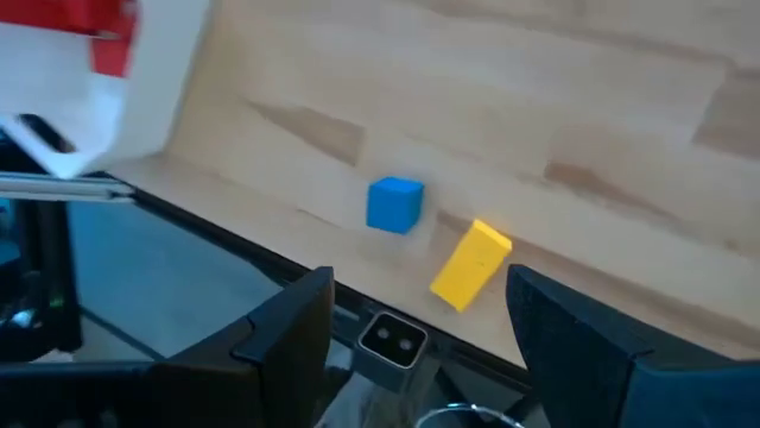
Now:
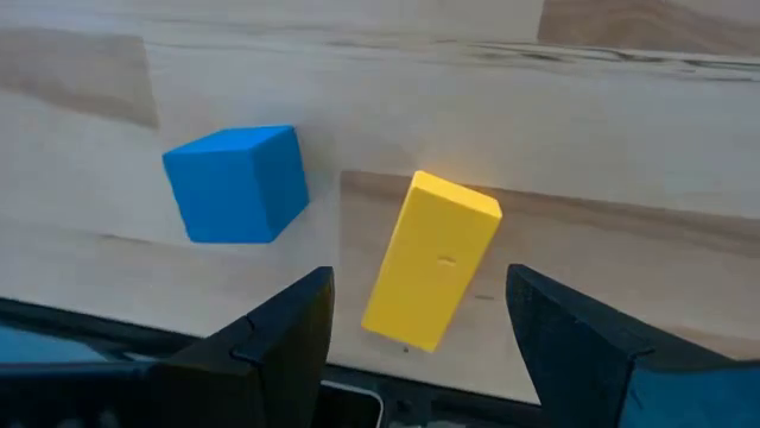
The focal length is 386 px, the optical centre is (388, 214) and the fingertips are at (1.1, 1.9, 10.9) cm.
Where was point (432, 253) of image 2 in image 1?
[475, 260]
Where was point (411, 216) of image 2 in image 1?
[469, 239]
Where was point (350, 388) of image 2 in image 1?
[412, 324]
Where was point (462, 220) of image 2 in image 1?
[493, 247]
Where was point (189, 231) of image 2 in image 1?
[368, 221]
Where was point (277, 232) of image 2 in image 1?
[407, 230]
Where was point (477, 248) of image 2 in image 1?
[496, 262]
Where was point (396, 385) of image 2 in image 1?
[434, 331]
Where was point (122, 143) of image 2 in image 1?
[334, 169]
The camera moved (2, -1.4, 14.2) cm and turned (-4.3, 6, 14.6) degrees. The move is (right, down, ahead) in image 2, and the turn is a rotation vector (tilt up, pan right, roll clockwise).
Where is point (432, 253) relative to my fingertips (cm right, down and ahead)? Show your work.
Same point in image 1: (475, 260)
Lens distortion: small
Without the rotation = (475, 260) rotated by (4.3, -6, -14.6) degrees = (438, 213)
Parallax in y = 213 − 253 = -40 px
Pixels from centre = 213 − 214 = -1 px
Depth = (focal length × move down − pixels from centre × move ahead) / parallax = (386 × (-1.4) − (-1) × 14.2) / (-40) = (-540.4 − (-14.2)) / (-40) = -526.2 / (-40) = 13.2 cm
Right of the camera = (x − centre x) × depth / focal length = (432 − 388) × 13.2 / 386 = 1.5 cm
Down from the camera = (y − centre y) × depth / focal length = (253 − 214) × 13.2 / 386 = 1.3 cm
Offset = (right, down, depth) − fingertips = (1.5, 1.3, 13.2) − (1.1, 1.9, 10.9) = (0.4, -0.6, 2.3) cm
Between the fingers? no
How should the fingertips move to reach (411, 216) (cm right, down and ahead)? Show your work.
Same point in image 1: (469, 239)
Lens distortion: small
Without the rotation = (469, 239) rotated by (4.3, -6, -14.6) degrees = (428, 194)
Parallax in y = 194 − 216 = -22 px
Pixels from centre = 194 − 214 = -20 px
Depth = (focal length × move down − pixels from centre × move ahead) / parallax = (386 × (-1.4) − (-20) × 14.2) / (-22) = (-540.4 − (-284)) / (-22) = -256.4 / (-22) = 11.7 cm
Right of the camera = (x − centre x) × depth / focal length = (411 − 388) × 11.7 / 386 = 0.7 cm
Down from the camera = (y − centre y) × depth / focal length = (216 − 214) × 11.7 / 386 = 0.1 cm
Offset = (right, down, depth) − fingertips = (0.7, 0.1, 11.7) − (1.1, 1.9, 10.9) = (-0.4, -1.8, 0.8) cm
Between the fingers? maybe
